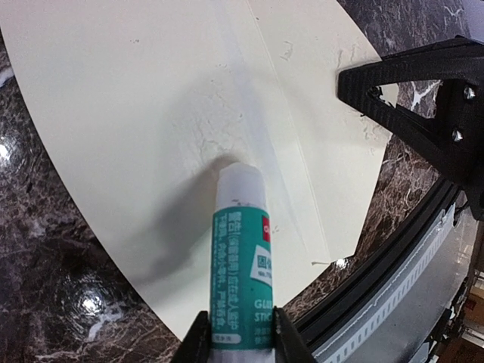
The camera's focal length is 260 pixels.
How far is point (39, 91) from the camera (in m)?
0.077
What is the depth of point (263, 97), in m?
0.121
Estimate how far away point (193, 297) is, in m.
0.123
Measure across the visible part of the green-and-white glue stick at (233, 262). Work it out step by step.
Actual size: about 2.1 cm
Edges: (211, 263), (270, 262)
Apparent size = sqrt((270 - 211)^2 + (263 - 262)^2) = 59 px
